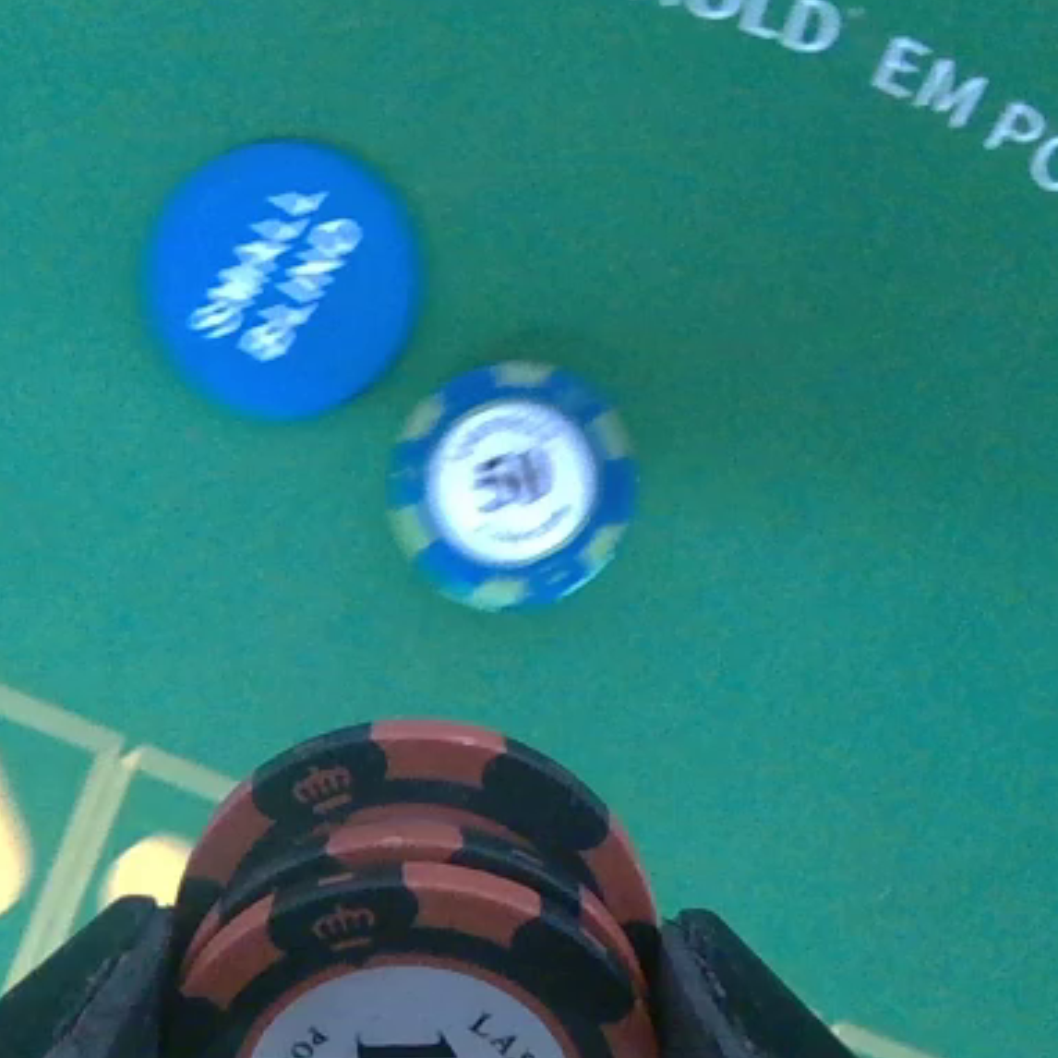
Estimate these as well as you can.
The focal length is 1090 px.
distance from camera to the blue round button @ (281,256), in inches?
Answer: about 7.5 in
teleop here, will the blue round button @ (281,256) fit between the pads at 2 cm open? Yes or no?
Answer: no
